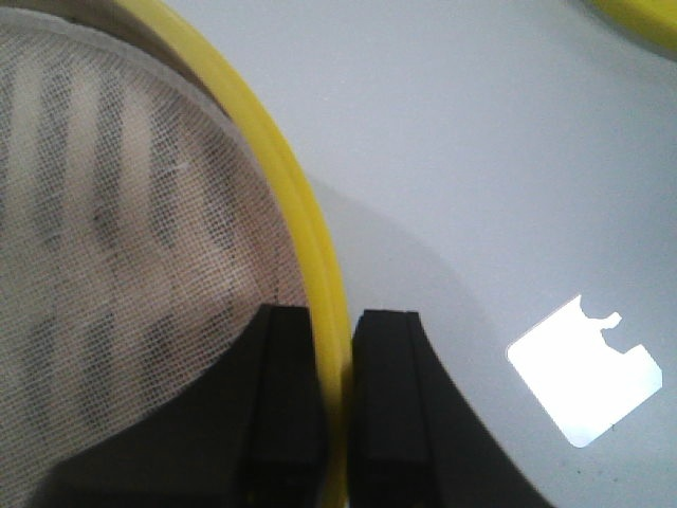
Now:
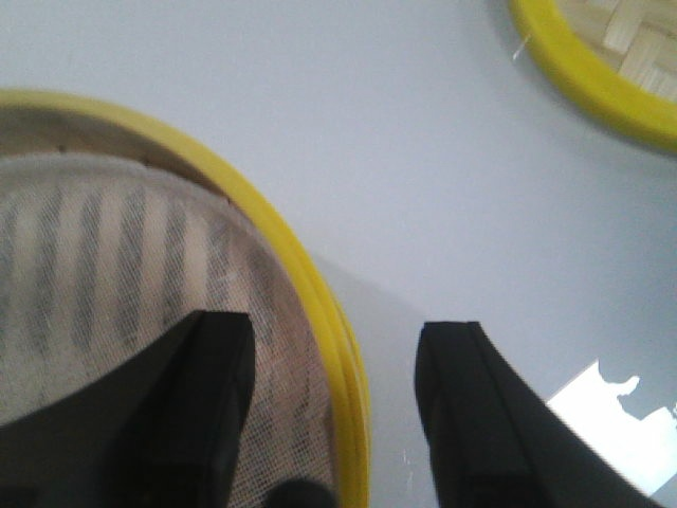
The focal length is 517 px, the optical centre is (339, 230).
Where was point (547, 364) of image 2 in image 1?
[527, 297]
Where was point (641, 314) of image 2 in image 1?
[630, 248]
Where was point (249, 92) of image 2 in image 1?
out of view
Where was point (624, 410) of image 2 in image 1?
[606, 342]
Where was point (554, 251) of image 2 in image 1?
[544, 178]
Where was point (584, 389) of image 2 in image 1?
[562, 325]
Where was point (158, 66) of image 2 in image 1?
out of view
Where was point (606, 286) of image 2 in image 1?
[595, 217]
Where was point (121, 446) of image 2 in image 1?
on the gripper
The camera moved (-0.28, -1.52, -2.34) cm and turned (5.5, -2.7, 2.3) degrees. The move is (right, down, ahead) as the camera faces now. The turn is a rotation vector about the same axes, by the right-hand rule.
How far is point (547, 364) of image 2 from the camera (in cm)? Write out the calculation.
Same point in image 1: (527, 297)
Lens distortion: small
Corrected for the turn = (527, 297) rotated by (-5.5, 2.7, -2.3) degrees = (562, 342)
Parallax in y = 342 - 364 = -22 px
Pixels from centre = 342 - 230 = 112 px
Depth = (focal length * move down - pixels from centre * move ahead) / parallax = (517 * (-1.52) - 112 * (-2.34)) / (-22) = (-785.84 - (-262.08)) / (-22) = -523.76 / (-22) = 23.8 cm
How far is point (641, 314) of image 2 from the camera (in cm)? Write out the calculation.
Same point in image 1: (630, 248)
Lens distortion: small
Corrected for the turn = (630, 248) rotated by (-5.5, 2.7, -2.3) degrees = (667, 287)
Parallax in y = 287 - 314 = -27 px
Pixels from centre = 287 - 230 = 57 px
Depth = (focal length * move down - pixels from centre * move ahead) / parallax = (517 * (-1.52) - 57 * (-2.34)) / (-27) = (-785.84 - (-133.38)) / (-27) = -652.46 / (-27) = 24.2 cm
